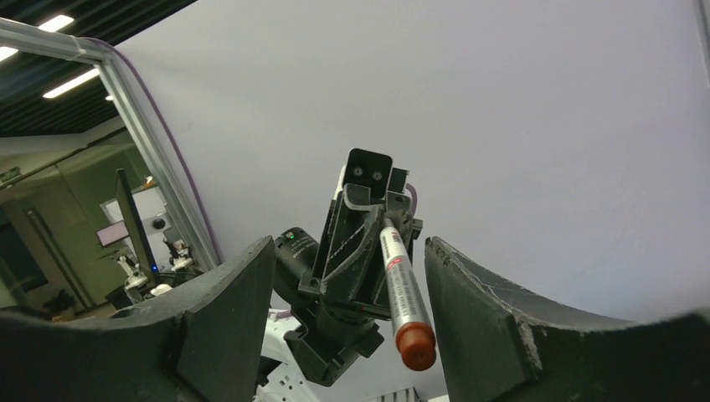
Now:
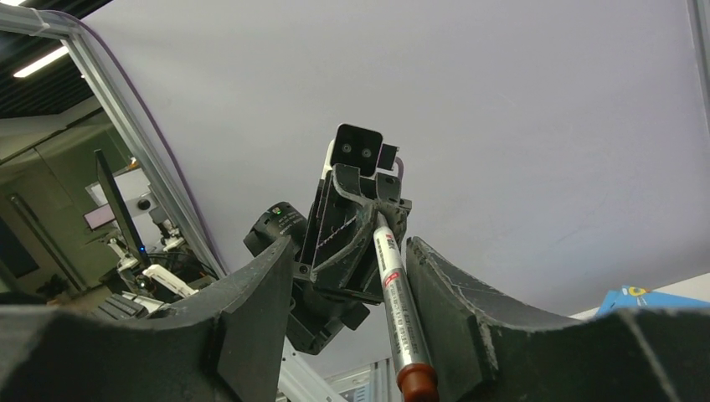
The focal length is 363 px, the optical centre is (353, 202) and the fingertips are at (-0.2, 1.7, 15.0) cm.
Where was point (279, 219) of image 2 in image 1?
[292, 243]
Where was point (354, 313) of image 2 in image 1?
[369, 339]
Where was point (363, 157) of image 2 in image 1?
[374, 179]
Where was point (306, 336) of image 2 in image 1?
[318, 364]
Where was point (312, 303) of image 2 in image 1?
[324, 327]
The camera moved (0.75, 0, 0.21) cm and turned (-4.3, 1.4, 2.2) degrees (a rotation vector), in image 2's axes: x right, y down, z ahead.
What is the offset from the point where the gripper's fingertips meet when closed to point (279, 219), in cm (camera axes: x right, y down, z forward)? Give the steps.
In image 1: (292, 243)
Lens distortion: small
With the camera's turn undone = (292, 243) rotated by (4.3, -1.4, -2.2) degrees = (284, 218)
Shift in x = 284 − 279 = 5 px, too small to triangulate
Depth by eye ≈ 34.5 cm
Right of the camera = (x − centre x) × depth / focal length = (279 − 353) × 34.5 / 363 = -7.0 cm
Down from the camera = (y − centre y) × depth / focal length = (219 − 202) × 34.5 / 363 = 1.6 cm
Offset = (right, down, depth) − fingertips = (-7.0, 1.6, 34.5) − (-0.2, 1.7, 15.0) = (-6.8, -0.1, 19.5) cm
Would the fingertips close on that exact spot? no
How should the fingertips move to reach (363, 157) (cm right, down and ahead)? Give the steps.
In image 1: (374, 179)
Lens distortion: small
With the camera's turn undone = (374, 179) rotated by (4.3, -1.4, -2.2) degrees = (364, 151)
Shift in y = 151 − 157 = -6 px, too small to triangulate
Depth by eye ≈ 31.8 cm
Right of the camera = (x − centre x) × depth / focal length = (363 − 353) × 31.8 / 363 = 0.9 cm
Down from the camera = (y − centre y) × depth / focal length = (157 − 202) × 31.8 / 363 = -3.9 cm
Offset = (right, down, depth) − fingertips = (0.9, -3.9, 31.8) − (-0.2, 1.7, 15.0) = (1.1, -5.6, 16.8) cm
Would the fingertips close on that exact spot? no
